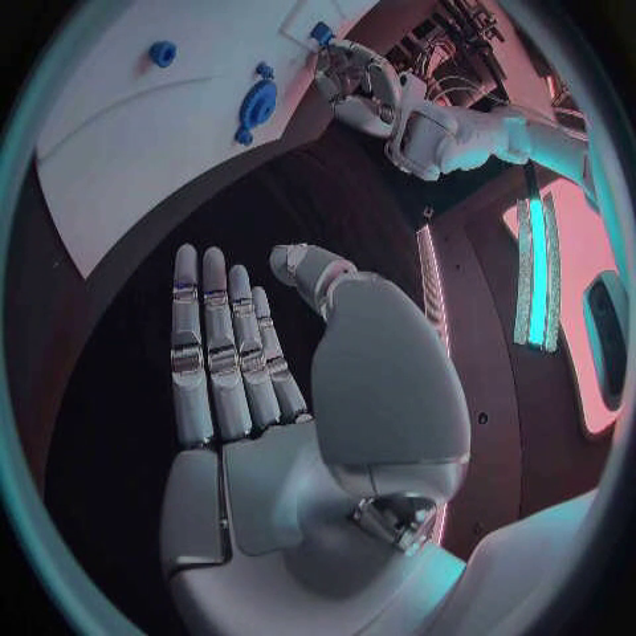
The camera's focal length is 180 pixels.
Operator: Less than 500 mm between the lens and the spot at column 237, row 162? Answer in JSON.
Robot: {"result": true}
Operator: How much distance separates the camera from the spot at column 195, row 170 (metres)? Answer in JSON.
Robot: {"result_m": 0.162}
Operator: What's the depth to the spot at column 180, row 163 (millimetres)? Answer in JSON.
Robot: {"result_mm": 132}
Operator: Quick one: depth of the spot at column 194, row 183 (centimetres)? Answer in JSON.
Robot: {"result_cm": 17.9}
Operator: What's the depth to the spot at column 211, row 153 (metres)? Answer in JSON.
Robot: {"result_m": 0.167}
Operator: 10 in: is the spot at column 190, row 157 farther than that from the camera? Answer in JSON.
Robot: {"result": false}
